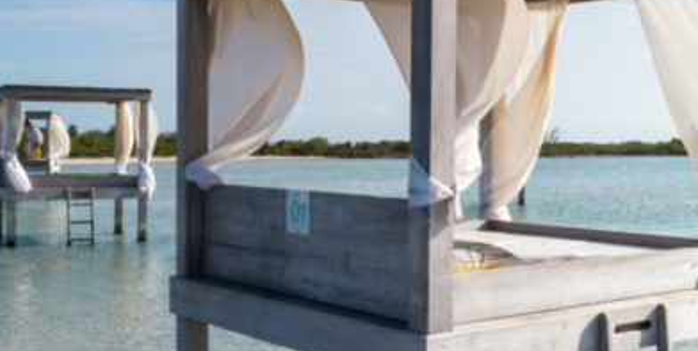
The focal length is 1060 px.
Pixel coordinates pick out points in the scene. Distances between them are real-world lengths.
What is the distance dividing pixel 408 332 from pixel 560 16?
3.82 meters

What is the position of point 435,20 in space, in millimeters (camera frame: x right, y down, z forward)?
(371, -668, 4547)

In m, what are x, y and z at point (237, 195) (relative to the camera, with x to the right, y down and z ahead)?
(-0.65, 0.11, 6.36)

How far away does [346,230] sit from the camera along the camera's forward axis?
5.38m

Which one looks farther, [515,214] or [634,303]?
[515,214]

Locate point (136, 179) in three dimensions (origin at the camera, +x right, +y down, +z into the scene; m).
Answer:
(-3.74, 0.05, 19.31)

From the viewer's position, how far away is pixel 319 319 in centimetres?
541

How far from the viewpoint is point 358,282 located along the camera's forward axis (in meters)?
5.31

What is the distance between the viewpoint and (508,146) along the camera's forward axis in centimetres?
794

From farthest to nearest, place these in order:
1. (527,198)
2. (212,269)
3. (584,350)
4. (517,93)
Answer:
(527,198) > (517,93) > (212,269) > (584,350)

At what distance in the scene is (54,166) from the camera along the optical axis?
26.3m

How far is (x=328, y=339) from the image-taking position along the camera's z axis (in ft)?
17.5

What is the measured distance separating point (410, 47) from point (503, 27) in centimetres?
48

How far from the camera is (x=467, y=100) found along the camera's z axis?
5.10 meters

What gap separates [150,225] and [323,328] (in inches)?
755

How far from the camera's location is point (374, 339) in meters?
4.99

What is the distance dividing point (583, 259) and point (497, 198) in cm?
260

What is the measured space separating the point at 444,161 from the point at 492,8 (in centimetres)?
102

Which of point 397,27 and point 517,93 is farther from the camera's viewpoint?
point 517,93

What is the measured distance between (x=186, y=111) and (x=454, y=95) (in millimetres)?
2252

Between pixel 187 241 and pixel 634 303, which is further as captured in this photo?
pixel 187 241

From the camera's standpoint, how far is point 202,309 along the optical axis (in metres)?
6.42

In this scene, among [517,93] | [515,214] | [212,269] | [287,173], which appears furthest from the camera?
[287,173]
